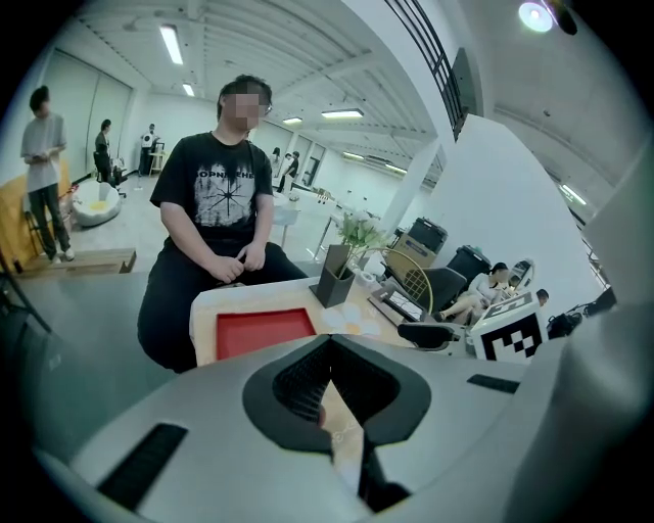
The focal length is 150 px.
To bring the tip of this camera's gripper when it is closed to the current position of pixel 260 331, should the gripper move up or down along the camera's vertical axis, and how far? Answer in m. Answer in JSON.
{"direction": "down", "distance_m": 0.092}

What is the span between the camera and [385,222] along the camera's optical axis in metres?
2.50

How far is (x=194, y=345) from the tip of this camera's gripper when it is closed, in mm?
279

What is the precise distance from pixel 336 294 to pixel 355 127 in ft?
14.96

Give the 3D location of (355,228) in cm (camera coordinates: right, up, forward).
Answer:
(7.8, 9.3, 44.5)

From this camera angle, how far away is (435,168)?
2.82 metres

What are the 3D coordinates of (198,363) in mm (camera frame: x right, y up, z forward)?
(-213, -170, 179)

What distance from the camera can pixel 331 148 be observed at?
4.87 meters

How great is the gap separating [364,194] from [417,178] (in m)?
3.01

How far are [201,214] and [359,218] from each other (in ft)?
1.80

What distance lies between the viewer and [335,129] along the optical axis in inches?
142.72

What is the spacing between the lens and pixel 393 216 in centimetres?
240.1

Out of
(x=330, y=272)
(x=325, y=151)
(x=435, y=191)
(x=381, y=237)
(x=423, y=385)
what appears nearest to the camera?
(x=423, y=385)

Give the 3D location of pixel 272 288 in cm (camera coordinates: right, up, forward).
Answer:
(-14.9, -7.7, 39.2)

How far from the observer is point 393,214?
2.40 meters

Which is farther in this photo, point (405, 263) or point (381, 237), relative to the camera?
point (405, 263)

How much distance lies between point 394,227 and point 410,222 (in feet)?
5.52

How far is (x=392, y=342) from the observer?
38.3cm

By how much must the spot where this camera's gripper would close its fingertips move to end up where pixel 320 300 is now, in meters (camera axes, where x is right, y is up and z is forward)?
(-0.030, -0.061, 0.308)

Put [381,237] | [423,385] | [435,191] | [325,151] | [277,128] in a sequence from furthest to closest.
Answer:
[325,151], [277,128], [435,191], [381,237], [423,385]

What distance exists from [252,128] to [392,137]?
353.4 centimetres

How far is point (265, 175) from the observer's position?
628mm

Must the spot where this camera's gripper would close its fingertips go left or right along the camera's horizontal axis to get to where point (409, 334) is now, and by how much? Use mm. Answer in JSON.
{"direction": "right", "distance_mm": 125}

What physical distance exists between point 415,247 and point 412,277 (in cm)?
147.7

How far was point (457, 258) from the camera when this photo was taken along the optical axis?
1.88 metres

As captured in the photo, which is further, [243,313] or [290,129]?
[290,129]

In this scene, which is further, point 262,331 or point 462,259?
point 462,259
